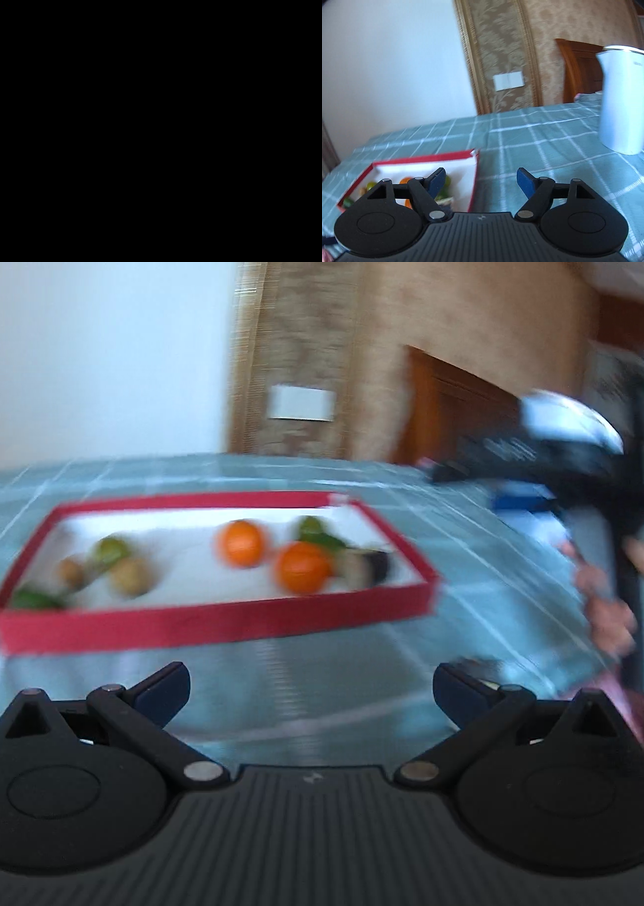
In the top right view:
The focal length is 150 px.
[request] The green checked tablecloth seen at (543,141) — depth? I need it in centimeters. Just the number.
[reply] 34
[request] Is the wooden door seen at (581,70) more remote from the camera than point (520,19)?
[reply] yes
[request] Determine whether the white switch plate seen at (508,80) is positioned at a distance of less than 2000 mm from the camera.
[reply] yes
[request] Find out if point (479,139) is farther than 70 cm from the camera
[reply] no
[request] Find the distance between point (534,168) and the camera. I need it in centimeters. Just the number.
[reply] 27
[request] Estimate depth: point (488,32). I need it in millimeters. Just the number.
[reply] 684
